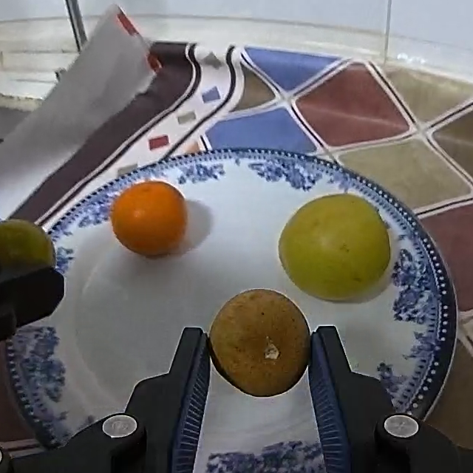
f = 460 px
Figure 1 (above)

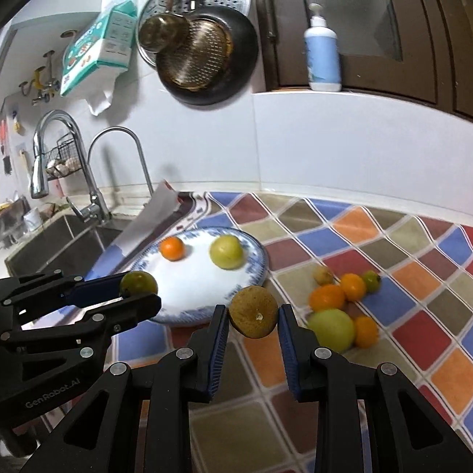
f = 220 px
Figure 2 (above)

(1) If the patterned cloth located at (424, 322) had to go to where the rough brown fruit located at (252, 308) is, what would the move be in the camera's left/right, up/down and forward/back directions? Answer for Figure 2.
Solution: Left 217 mm, up 61 mm, back 98 mm.
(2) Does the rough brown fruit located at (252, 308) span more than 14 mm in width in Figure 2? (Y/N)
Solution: Y.
